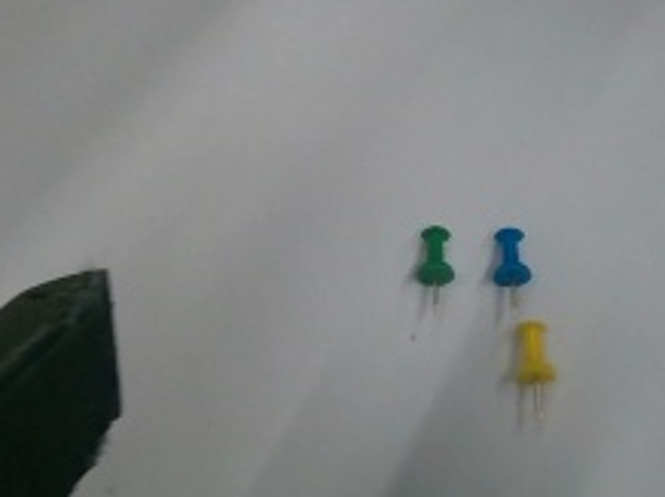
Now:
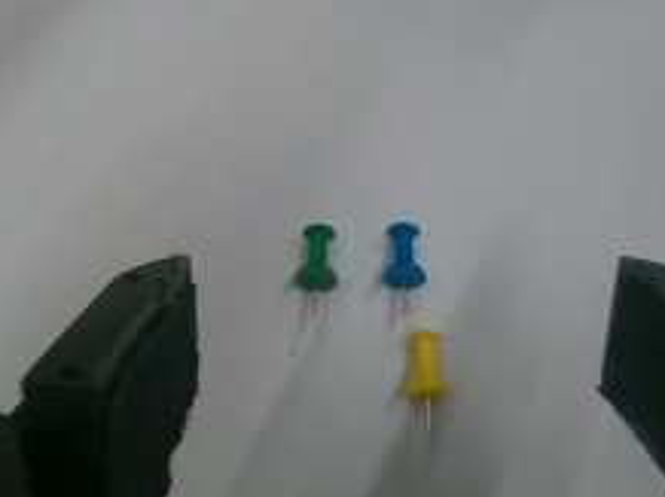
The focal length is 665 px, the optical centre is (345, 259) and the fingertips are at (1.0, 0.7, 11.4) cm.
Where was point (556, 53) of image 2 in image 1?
[641, 83]
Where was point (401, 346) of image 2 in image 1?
[509, 335]
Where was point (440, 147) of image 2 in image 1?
[540, 163]
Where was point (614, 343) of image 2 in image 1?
out of view
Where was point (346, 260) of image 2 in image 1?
[460, 259]
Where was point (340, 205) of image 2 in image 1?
[452, 210]
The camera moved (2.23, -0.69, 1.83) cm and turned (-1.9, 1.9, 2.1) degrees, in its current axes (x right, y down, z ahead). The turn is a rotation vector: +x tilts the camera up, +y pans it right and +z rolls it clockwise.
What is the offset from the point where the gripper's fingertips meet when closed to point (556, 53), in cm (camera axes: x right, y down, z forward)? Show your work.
In image 1: (641, 83)
Lens distortion: small
Without the rotation = (641, 83) rotated by (1.9, -1.9, -2.1) degrees = (611, 51)
Shift in x = 611 - 556 = 55 px
Pixels from centre = 611 - 345 = 266 px
Depth = (focal length * move right - pixels from centre * move ahead) / shift = (665 * 2.23 - 266 * 1.83) / 55 = (1482.95 - 486.78) / 55 = 996.17 / 55 = 18.1 cm
Right of the camera = (x - centre x) * depth / focal length = (556 - 345) * 18.1 / 665 = 5.7 cm
Down from the camera = (y - centre y) * depth / focal length = (53 - 259) * 18.1 / 665 = -5.6 cm
From the fingertips = (right, down, depth) - fingertips = (5.7, -5.6, 18.1) - (1.0, 0.7, 11.4) = (4.7, -6.3, 6.7) cm
Would closing now pinch that exact spot? no
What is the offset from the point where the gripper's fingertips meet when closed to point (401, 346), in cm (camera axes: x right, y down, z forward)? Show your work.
In image 1: (509, 335)
Lens distortion: small
Without the rotation = (509, 335) rotated by (1.9, -1.9, -2.1) degrees = (488, 307)
Shift in x = 488 - 401 = 87 px
Pixels from centre = 488 - 345 = 143 px
Depth = (focal length * move right - pixels from centre * move ahead) / shift = (665 * 2.23 - 143 * 1.83) / 87 = (1482.95 - 261.69) / 87 = 1221.26 / 87 = 14.0 cm
Right of the camera = (x - centre x) * depth / focal length = (401 - 345) * 14.0 / 665 = 1.2 cm
Down from the camera = (y - centre y) * depth / focal length = (346 - 259) * 14.0 / 665 = 1.8 cm
From the fingertips = (right, down, depth) - fingertips = (1.2, 1.8, 14.0) - (1.0, 0.7, 11.4) = (0.2, 1.1, 2.6) cm
Would closing now pinch that exact spot? no
